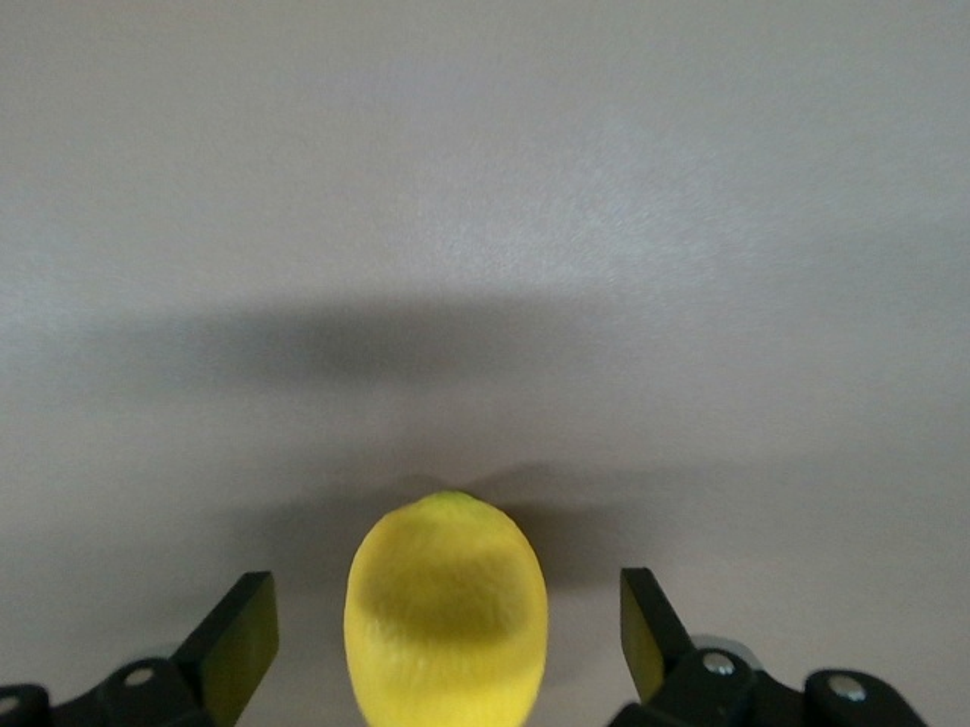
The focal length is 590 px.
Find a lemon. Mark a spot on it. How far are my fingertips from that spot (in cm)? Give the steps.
Where the fingertips would meet: at (450, 579), depth ≈ 16.4 cm
Lemon: at (446, 609), depth ≈ 15.7 cm
Forward = object depth − fingertip depth = 15.7 − 16.4 = -0.7 cm
Right of the fingertips ≈ -0.1 cm
Down from the fingertips ≈ 0.6 cm
Total distance = √(forward² + right² + down²) = √((-0.7)² + (-0.1)² + 0.6²) = 0.9 cm
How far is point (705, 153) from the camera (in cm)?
18.9
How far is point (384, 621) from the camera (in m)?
0.158
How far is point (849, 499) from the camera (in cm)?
20.5
